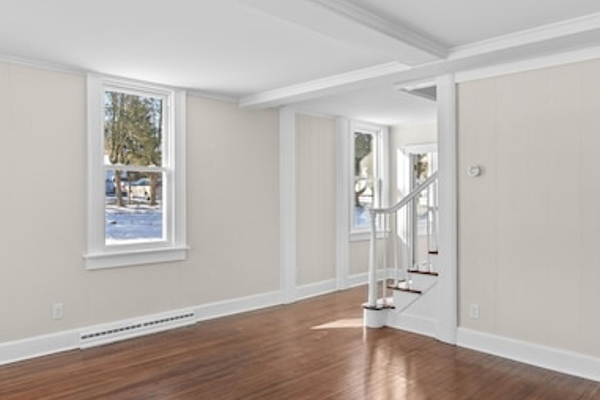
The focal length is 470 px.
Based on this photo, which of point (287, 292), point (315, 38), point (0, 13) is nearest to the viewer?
point (0, 13)

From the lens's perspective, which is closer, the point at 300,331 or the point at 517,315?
the point at 517,315

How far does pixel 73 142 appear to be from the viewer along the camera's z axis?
4.18 metres

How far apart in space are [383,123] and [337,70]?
3400mm

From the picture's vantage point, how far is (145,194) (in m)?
4.82

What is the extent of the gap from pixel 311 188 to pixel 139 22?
3761 mm

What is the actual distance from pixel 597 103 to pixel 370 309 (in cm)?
273

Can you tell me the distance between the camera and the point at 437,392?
3.34 metres

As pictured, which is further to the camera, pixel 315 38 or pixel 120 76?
pixel 120 76

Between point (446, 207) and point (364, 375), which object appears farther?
point (446, 207)

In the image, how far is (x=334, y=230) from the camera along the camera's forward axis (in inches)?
269

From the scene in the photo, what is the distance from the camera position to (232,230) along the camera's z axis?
550 centimetres

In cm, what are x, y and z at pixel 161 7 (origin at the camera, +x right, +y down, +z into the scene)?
(-85, -117, 282)

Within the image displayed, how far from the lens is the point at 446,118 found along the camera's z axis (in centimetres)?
441

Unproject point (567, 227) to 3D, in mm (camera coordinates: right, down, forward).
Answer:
(2053, 214, 3799)

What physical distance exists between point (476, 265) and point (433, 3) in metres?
2.35

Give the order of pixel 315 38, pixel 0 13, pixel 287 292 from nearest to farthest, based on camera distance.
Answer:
pixel 0 13 → pixel 315 38 → pixel 287 292

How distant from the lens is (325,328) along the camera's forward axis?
492cm

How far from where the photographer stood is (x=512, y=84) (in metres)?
4.08

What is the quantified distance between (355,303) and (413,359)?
6.75 ft

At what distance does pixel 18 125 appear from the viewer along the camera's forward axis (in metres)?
3.83

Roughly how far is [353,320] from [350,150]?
109 inches

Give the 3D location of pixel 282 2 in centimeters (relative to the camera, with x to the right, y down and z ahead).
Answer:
(-10, -109, 260)
